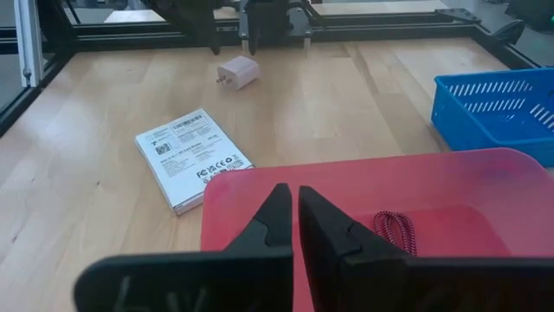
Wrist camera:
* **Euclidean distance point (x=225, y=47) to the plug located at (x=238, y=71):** 13.0 centimeters
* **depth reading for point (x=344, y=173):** 22.0 centimeters
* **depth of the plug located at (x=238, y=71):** 39.0 centimeters
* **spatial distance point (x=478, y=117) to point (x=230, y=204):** 33.0 centimeters
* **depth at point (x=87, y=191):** 28.0 centimeters
